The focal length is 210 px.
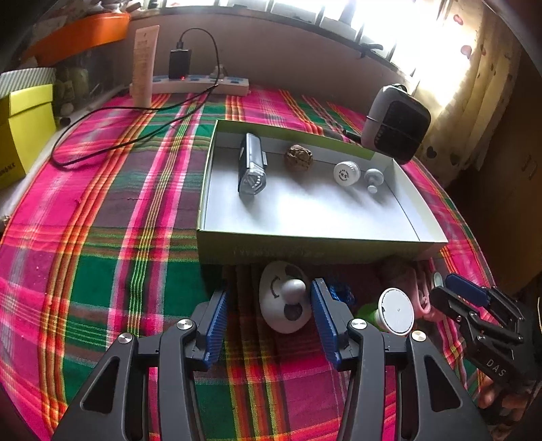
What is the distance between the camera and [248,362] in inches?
4.00

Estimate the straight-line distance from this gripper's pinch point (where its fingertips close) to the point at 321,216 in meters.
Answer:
0.087

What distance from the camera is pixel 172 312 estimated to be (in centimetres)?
10.8

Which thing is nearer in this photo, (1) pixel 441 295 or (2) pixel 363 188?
(1) pixel 441 295

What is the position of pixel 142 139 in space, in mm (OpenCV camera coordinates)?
(-153, -108, 199)

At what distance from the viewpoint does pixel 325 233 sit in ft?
0.571

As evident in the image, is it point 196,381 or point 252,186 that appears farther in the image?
point 252,186

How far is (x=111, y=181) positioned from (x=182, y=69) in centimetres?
31.9

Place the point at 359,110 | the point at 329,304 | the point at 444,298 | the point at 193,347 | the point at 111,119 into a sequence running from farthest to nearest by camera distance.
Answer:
the point at 359,110
the point at 111,119
the point at 444,298
the point at 329,304
the point at 193,347

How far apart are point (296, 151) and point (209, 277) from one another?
145mm

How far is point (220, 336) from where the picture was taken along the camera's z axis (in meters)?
0.085

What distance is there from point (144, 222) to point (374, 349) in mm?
163

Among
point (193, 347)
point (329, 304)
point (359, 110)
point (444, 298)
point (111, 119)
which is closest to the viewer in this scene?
point (193, 347)

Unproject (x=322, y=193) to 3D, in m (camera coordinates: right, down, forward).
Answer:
(0.052, -0.037, 0.206)

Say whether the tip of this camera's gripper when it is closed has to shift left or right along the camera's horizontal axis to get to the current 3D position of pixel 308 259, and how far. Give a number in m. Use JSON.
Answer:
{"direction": "right", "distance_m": 0.026}

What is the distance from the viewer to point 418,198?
0.207 meters

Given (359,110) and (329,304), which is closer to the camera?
(329,304)

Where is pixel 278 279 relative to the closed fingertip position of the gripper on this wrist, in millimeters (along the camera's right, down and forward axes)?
(5, -7, -16)

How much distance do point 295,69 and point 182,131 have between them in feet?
1.405

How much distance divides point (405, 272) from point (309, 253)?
3.49 inches

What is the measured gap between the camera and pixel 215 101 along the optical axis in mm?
309

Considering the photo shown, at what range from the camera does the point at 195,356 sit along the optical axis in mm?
65

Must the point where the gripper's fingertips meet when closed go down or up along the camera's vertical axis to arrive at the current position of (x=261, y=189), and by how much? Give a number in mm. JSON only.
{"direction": "up", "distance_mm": 69}

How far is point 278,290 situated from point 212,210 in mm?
83

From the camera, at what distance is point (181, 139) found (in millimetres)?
212

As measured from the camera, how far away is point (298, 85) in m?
0.486

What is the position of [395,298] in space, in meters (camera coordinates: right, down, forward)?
(0.081, 0.045, 0.114)
